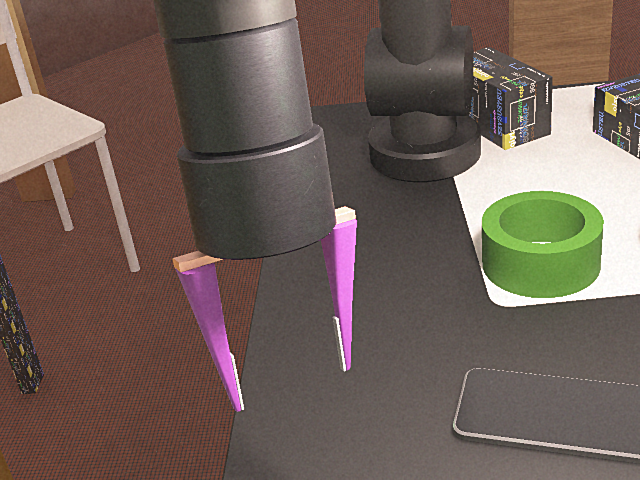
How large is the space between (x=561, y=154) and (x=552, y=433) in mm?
446

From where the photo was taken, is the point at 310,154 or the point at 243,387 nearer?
the point at 310,154

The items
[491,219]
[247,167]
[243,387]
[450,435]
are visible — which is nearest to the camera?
[247,167]

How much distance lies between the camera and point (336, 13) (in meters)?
4.351

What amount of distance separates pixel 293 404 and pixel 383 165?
37.1 cm

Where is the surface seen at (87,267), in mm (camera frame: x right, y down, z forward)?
(-689, 81, 2659)

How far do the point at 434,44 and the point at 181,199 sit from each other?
82.60 inches

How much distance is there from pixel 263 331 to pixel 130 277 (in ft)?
6.078

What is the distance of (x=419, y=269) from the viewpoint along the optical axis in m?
0.855

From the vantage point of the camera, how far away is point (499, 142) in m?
1.040

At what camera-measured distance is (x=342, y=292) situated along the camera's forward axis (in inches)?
21.93

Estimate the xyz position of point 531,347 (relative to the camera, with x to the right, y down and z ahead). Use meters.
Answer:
(0.175, 0.089, 0.742)

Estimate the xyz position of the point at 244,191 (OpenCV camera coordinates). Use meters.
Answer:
(-0.040, -0.026, 0.476)

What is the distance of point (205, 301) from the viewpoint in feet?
1.679

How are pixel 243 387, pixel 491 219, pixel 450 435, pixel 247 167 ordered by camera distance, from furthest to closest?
1. pixel 491 219
2. pixel 243 387
3. pixel 450 435
4. pixel 247 167

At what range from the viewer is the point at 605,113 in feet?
3.330

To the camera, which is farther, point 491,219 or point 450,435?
point 491,219

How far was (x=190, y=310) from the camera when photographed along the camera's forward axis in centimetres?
241.6

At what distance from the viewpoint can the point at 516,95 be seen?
1.006 m

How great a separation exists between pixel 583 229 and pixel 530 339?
0.117 meters

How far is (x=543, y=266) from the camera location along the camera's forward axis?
777mm

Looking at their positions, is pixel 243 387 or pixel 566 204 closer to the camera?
pixel 243 387

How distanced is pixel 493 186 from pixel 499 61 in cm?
18.6
